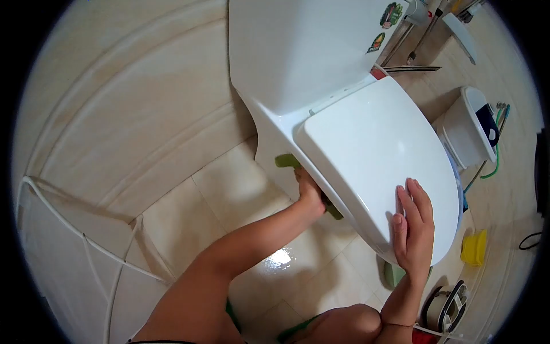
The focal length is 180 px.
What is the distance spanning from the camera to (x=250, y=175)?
26.06 inches

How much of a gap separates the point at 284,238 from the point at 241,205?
0.34m

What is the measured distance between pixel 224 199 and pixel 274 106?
0.43 meters

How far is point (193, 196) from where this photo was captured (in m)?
0.60

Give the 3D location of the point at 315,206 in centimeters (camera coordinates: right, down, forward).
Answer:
(6.9, 6.5, 34.0)

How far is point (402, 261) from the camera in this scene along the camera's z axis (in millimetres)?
200

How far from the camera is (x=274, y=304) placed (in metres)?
0.52

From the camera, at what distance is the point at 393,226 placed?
219mm

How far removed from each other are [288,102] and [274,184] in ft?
1.34

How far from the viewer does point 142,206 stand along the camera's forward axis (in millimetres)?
513

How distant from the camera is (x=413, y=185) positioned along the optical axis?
23.3 cm

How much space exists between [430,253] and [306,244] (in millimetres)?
468

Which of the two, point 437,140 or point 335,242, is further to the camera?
point 335,242

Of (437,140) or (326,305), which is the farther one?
(326,305)

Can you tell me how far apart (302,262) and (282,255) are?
8.2cm

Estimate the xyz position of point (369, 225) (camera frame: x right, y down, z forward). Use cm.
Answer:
(14.1, 8.3, 24.5)

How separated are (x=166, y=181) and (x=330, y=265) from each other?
69.5 centimetres

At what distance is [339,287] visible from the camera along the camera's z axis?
0.58m

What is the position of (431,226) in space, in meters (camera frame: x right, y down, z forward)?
(0.243, 0.085, 0.194)

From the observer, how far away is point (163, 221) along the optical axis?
0.54 m
